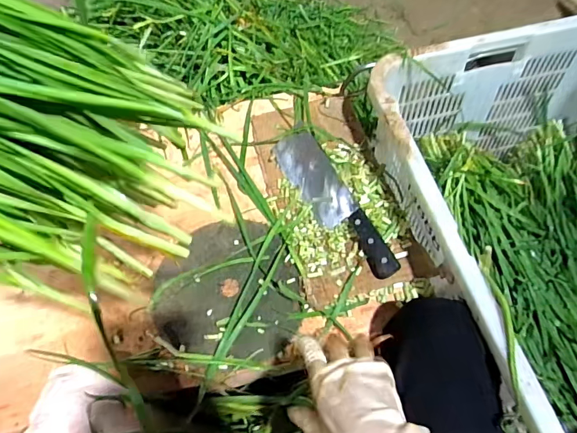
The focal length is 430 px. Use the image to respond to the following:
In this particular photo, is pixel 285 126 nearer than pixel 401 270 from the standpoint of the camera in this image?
No

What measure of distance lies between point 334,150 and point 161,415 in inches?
17.32

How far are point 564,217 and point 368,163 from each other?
379mm

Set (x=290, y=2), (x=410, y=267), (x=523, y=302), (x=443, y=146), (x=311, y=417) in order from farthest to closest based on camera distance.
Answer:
(x=290, y=2)
(x=443, y=146)
(x=523, y=302)
(x=410, y=267)
(x=311, y=417)

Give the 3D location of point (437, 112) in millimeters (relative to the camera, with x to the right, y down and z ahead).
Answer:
(263, -184, 756)

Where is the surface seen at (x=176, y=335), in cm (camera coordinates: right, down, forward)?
(-14.4, 15.2, 54.8)

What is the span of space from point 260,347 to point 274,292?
0.07 metres

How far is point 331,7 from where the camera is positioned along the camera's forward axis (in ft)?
3.86

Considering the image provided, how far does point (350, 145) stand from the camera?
679 mm

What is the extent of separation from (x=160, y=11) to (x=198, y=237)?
47.4cm

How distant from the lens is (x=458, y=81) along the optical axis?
2.328 feet

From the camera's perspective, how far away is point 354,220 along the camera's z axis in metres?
0.59

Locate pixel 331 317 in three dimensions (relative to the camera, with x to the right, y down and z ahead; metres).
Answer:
(0.054, 0.128, 0.547)

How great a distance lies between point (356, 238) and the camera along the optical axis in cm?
59.0

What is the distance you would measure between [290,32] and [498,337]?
33.97 inches

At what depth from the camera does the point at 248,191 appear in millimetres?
649

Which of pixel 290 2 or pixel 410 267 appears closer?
pixel 410 267

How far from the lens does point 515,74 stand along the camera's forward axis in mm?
732

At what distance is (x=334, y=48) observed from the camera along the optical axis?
107.0 cm

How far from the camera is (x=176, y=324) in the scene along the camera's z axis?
55.4cm

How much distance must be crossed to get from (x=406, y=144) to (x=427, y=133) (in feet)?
0.78

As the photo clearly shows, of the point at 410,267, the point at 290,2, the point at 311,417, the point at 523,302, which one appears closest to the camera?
the point at 311,417

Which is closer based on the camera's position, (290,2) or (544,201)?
(544,201)
